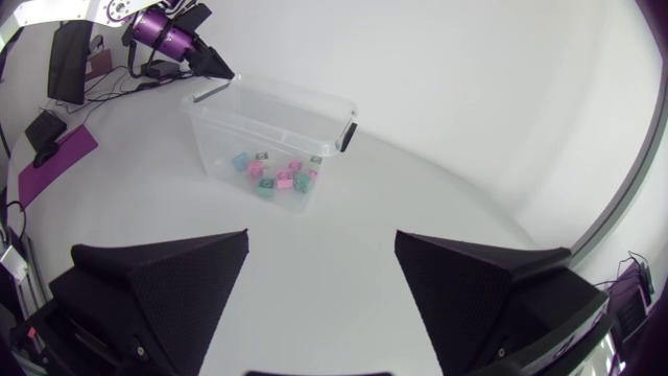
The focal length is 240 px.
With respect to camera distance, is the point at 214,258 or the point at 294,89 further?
the point at 294,89

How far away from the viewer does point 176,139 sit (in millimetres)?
536

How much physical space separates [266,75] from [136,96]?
1.824 feet

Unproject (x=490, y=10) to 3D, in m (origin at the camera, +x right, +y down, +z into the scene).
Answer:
(0.422, -0.421, 0.381)

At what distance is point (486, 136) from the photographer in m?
0.564

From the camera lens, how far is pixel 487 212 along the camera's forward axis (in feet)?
1.809

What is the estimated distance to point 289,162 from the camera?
1.166ft

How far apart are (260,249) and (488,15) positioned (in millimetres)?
745

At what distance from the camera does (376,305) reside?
0.323 meters

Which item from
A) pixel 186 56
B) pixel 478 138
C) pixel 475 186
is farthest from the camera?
pixel 475 186

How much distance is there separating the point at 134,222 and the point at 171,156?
8.14 inches

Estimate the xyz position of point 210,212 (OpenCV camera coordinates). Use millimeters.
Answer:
(-209, 67, 396)

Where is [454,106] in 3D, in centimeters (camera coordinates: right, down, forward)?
(36.2, -19.5, 57.1)

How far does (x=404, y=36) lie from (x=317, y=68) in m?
0.287

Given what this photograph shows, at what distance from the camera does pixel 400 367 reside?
0.803ft

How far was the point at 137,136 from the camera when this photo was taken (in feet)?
1.678

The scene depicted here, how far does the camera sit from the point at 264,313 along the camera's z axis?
0.284 m

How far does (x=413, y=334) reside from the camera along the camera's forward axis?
28.8cm

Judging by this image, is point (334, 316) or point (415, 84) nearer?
point (334, 316)

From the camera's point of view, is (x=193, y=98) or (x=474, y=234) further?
(x=474, y=234)

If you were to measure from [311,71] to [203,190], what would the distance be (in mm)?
497

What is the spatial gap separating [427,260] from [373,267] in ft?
1.077

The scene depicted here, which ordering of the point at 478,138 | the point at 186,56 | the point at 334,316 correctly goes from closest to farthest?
the point at 334,316 < the point at 186,56 < the point at 478,138
